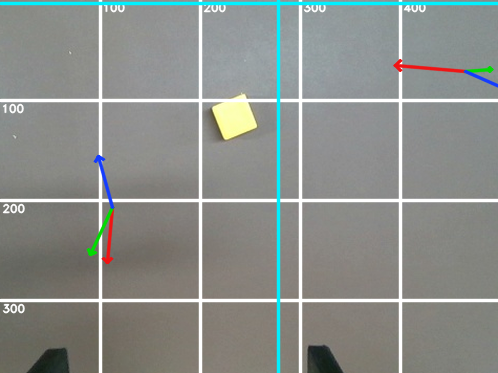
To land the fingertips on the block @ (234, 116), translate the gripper 4.1 centimetres to the right, 13.6 centimetres up and 41.8 centimetres forward.
